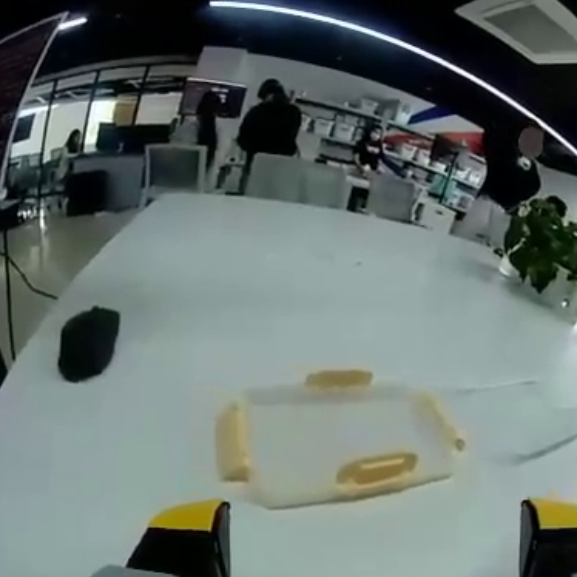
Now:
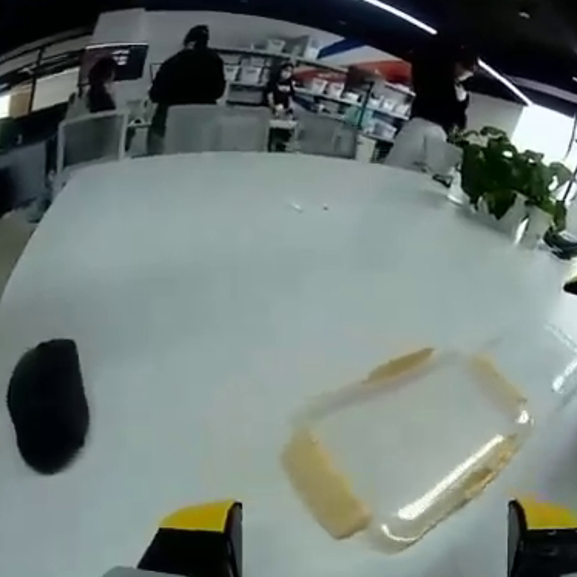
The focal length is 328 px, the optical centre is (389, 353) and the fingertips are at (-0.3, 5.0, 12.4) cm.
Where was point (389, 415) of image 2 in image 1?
[313, 418]
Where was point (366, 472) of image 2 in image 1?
[270, 447]
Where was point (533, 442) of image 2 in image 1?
[453, 482]
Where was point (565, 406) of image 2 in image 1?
[516, 465]
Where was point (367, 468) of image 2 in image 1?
[273, 445]
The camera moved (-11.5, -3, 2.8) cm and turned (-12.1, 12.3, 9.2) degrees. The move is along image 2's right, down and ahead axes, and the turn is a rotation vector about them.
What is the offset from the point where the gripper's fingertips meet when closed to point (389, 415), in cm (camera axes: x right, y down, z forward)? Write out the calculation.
Match in image 1: (313, 418)
Lens distortion: small
Without the rotation = (313, 418) rotated by (12.1, -12.3, -9.2) degrees = (243, 368)
Shift in x = 243 − 389 = -146 px
Pixels from centre = 243 − 389 = -146 px
Depth = (focal length × move right − pixels from centre × move ahead) / shift = (328 × (-11.5) − (-146) × 2.8) / (-146) = (-3772 − (-408.8)) / (-146) = -3363.2 / (-146) = 23.0 cm
Right of the camera = (x − centre x) × depth / focal length = (389 − 389) × 23.0 / 328 = 0.0 cm
Down from the camera = (y − centre y) × depth / focal length = (415 − 353) × 23.0 / 328 = 4.3 cm
From the fingertips = (right, down, depth) − fingertips = (0.0, 4.3, 23.0) − (-0.3, 5.0, 12.4) = (0.3, -0.7, 10.6) cm
Between the fingers? no
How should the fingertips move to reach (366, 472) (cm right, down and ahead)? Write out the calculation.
Match in image 1: (270, 447)
Lens distortion: noticeable, but triangulation still works here
Without the rotation = (270, 447) rotated by (12.1, -12.3, -9.2) degrees = (203, 405)
Shift in x = 203 − 366 = -163 px
Pixels from centre = 203 − 389 = -186 px
Depth = (focal length × move right − pixels from centre × move ahead) / shift = (328 × (-11.5) − (-186) × 2.8) / (-163) = (-3772 − (-520.8)) / (-163) = -3251.2 / (-163) = 19.9 cm
Right of the camera ≈ -1.5 cm
Down from the camera ≈ 7.6 cm
From the fingertips = (right, down, depth) − fingertips = (-1.5, 7.6, 19.9) − (-0.3, 5.0, 12.4) = (-1.2, 2.6, 7.5) cm
Between the fingers? no
